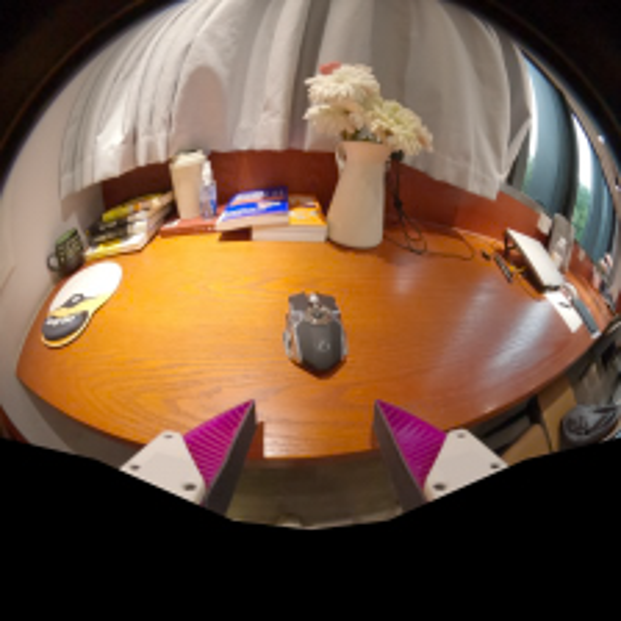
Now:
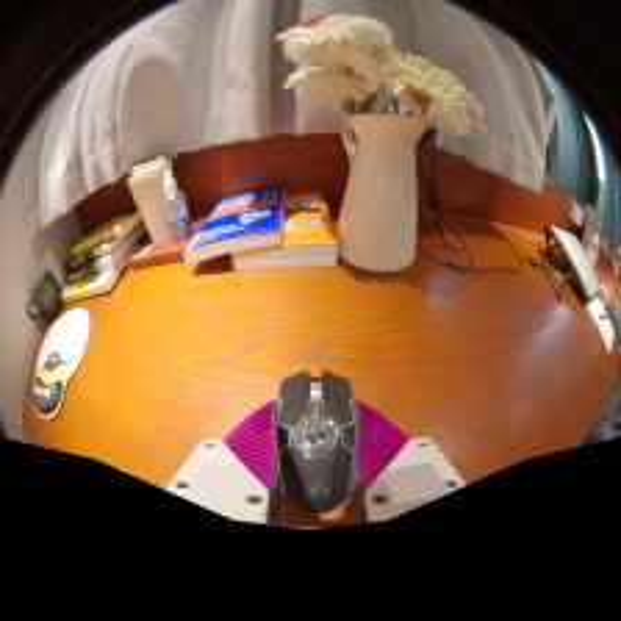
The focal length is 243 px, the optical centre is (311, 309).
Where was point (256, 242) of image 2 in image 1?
[272, 219]
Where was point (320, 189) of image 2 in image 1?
[314, 192]
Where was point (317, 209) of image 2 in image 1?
[312, 205]
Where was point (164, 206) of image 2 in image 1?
[200, 189]
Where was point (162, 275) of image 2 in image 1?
[190, 241]
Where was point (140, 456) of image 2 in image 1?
[175, 346]
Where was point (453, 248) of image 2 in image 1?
[413, 239]
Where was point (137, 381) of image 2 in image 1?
[176, 300]
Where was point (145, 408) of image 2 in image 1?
[184, 315]
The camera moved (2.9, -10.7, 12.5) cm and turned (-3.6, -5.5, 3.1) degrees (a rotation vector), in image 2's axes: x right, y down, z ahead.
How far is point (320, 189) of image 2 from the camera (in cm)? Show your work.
Match in image 1: (314, 192)
Lens distortion: too large to triangulate
Depth by eye ≈ 46.7 cm
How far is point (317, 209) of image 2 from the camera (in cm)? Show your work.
Match in image 1: (312, 205)
Lens distortion: too large to triangulate
Depth by eye ≈ 39.8 cm
